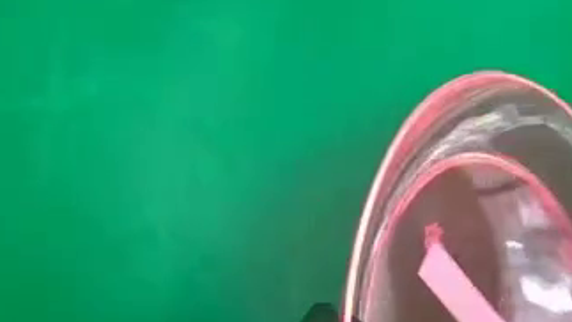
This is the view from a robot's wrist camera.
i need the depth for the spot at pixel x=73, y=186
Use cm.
12.6cm

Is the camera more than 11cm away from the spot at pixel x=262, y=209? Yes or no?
yes

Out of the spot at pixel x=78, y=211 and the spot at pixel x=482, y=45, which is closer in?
the spot at pixel x=78, y=211

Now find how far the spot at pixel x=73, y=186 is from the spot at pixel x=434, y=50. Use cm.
11.0cm

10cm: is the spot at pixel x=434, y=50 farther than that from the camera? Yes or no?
yes

